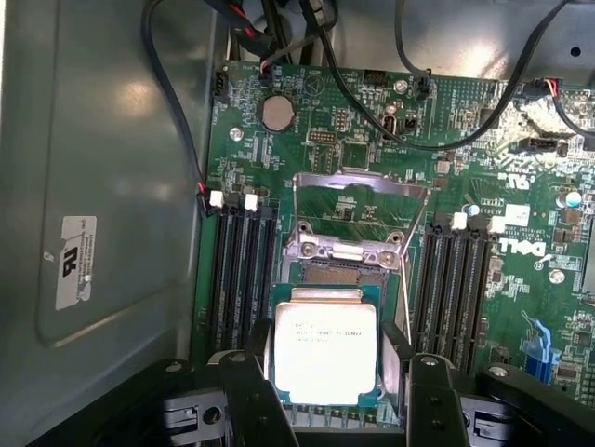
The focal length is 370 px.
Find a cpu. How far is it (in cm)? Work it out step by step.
Pixel: (326, 344)
Endpoints: (322, 405), (324, 287)
Span in pixels = √((324 - 322)² + (405 - 287)²) = 118 px
True span ≈ 4.5 cm
Depth = focal length · true span / span in pixels = 370 · 4.5 / 118 = 14.1 cm
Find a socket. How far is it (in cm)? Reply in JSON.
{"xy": [339, 270], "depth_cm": 21.8}
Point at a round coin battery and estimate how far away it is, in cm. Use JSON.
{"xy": [277, 112], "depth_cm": 21.7}
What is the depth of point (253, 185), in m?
0.227
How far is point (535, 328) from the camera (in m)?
0.214
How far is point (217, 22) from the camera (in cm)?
21.8
